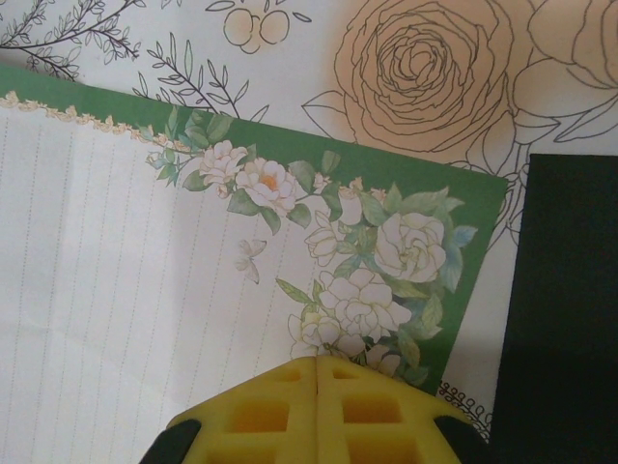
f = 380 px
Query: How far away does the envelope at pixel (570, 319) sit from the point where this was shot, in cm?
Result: 7.2
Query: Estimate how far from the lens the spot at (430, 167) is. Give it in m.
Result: 0.081
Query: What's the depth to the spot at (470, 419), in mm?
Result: 82
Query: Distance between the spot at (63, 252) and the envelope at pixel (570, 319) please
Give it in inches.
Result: 5.8
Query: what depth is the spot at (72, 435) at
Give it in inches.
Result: 5.3
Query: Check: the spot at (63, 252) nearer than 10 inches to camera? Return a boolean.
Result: true
